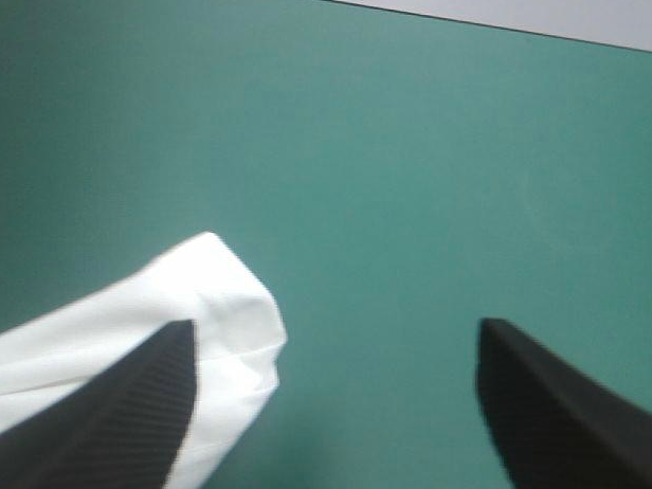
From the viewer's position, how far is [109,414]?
0.08 m

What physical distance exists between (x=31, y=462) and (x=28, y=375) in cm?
14.0

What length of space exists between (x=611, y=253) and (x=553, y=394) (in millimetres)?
241

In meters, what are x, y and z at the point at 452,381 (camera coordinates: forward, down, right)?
(0.240, 0.062, 0.057)

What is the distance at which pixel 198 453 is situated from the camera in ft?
0.65

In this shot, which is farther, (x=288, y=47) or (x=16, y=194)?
(x=288, y=47)

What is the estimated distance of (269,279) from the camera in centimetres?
23.8

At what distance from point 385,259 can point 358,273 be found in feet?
0.06

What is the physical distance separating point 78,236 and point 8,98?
78 mm

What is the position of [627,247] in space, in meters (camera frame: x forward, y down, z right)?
(0.299, 0.001, 0.171)

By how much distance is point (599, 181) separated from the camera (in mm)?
315

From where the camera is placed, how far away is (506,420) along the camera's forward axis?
0.11m

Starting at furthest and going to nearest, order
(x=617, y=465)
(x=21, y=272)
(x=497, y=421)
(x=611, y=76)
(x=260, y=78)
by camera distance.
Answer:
(x=611, y=76)
(x=260, y=78)
(x=21, y=272)
(x=497, y=421)
(x=617, y=465)

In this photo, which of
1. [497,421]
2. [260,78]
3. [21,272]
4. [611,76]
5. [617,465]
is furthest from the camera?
[611,76]

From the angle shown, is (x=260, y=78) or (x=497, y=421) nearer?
(x=497, y=421)

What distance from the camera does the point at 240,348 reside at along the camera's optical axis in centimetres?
22.2

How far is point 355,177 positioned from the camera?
27.3 cm

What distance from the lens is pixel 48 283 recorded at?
0.699ft

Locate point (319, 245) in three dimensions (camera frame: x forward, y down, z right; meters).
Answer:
(0.251, 0.000, -0.003)

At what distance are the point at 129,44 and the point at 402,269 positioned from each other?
183 mm

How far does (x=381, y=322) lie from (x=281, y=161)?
9.5cm

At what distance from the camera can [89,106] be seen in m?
0.25

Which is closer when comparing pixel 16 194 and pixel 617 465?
pixel 617 465
